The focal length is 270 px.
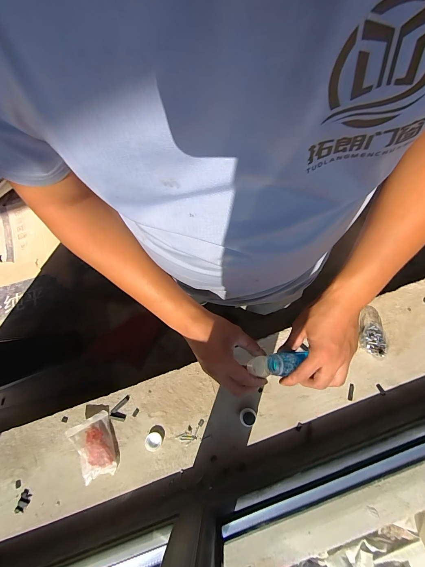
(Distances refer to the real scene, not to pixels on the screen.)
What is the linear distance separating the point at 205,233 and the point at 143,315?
1241mm

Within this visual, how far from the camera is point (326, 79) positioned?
13.2 centimetres

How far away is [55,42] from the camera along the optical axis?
0.135 meters

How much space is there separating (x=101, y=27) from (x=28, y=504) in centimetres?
71.1

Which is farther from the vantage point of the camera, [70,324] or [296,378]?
[70,324]

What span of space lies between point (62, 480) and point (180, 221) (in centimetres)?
56.7

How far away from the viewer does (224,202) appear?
0.725ft

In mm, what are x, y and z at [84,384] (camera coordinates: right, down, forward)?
(-557, 440, 1181)

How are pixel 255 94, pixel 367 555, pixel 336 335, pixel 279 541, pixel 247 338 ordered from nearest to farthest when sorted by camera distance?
1. pixel 255 94
2. pixel 336 335
3. pixel 247 338
4. pixel 279 541
5. pixel 367 555

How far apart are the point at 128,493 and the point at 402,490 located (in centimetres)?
50.4

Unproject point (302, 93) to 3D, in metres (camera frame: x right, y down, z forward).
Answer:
(0.046, -0.097, 0.138)

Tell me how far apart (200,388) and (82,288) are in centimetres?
103.2

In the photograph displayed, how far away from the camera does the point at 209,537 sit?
1.223 ft

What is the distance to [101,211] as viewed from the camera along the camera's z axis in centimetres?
36.1

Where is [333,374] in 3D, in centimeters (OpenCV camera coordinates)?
(16.9, 12.6, 37.6)

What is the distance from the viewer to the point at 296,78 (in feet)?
0.438

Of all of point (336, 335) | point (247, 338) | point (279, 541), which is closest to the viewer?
point (336, 335)

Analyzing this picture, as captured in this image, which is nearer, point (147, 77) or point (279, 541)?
point (147, 77)

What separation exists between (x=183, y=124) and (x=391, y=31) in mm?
106

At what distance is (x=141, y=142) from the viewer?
17.2 centimetres

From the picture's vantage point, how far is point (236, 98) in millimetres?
147

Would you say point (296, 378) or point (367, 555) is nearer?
point (296, 378)

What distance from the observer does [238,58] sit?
0.132m
